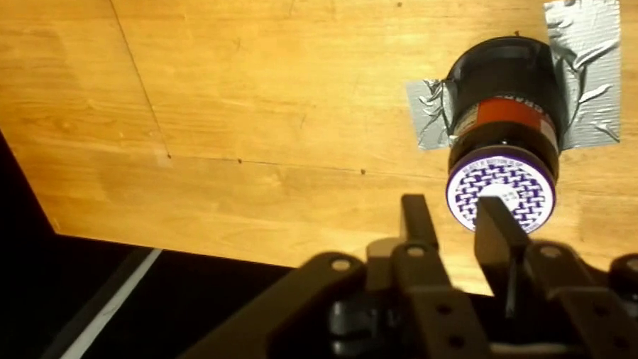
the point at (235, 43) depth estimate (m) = 0.473
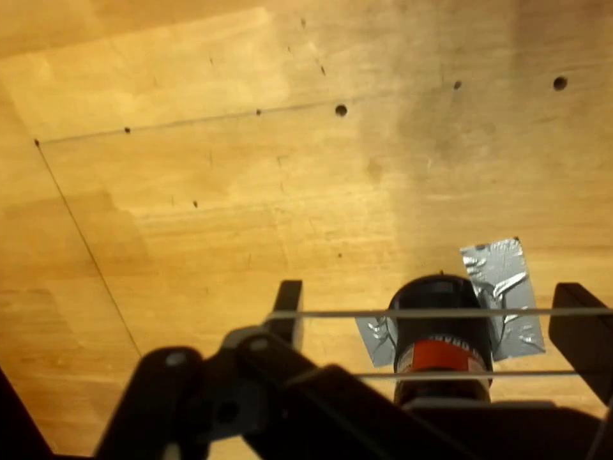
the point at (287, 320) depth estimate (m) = 0.129
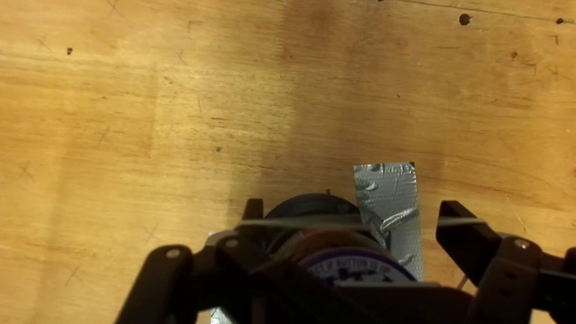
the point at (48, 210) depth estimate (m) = 0.259
